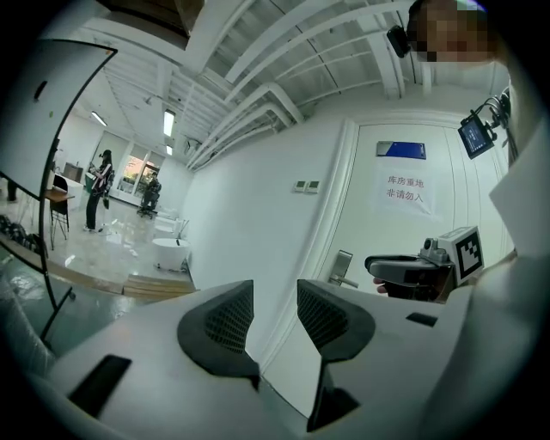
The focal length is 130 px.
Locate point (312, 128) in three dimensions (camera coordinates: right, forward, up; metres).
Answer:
(0.350, 1.028, 0.834)

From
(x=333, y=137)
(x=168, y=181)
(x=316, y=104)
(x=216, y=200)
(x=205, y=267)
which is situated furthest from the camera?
(x=168, y=181)

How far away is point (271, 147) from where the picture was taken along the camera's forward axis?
54.79 inches

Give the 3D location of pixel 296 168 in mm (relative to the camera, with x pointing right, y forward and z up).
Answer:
(179, 1019, 421)

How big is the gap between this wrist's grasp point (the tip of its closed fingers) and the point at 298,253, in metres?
0.710

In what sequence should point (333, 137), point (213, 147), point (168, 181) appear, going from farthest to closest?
point (168, 181)
point (213, 147)
point (333, 137)

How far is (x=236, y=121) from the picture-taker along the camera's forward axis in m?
1.466

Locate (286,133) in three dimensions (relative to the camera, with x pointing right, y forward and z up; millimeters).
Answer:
(135, 1270, 937)

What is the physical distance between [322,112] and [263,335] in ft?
6.435

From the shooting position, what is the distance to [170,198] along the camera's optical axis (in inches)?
174.01

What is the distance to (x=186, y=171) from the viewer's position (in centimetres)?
471.0

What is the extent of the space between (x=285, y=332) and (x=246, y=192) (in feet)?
4.405

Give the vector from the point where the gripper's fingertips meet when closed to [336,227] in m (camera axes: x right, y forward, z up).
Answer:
(0.336, 0.569, 0.008)

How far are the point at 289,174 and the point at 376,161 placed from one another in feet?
2.142

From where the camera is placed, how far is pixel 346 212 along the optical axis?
662mm

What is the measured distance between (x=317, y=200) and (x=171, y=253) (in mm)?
2485

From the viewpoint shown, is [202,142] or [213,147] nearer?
[213,147]

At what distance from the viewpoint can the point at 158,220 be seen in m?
2.844

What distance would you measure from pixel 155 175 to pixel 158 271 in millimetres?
4369

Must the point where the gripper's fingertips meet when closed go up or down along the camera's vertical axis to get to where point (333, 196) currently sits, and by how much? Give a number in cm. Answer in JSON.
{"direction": "up", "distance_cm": 18.8}

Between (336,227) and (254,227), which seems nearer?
(336,227)

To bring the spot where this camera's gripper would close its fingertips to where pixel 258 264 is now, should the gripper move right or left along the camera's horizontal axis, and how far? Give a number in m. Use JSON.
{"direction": "left", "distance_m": 0.134}

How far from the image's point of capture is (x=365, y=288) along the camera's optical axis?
49.2 cm

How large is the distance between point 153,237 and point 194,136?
2635mm

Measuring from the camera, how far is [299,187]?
93.0 centimetres

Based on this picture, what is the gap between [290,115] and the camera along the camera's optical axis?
3.865 ft

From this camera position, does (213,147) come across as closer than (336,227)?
No
